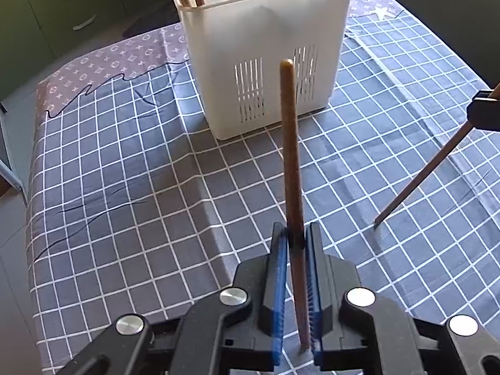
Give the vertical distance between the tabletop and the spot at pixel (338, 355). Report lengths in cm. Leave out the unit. 18.7
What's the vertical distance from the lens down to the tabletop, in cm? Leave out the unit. 26.9
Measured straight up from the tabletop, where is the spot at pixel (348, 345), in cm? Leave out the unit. 18.8
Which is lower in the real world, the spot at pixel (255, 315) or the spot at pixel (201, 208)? spot at pixel (201, 208)
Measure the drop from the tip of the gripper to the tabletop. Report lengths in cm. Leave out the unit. 14.2
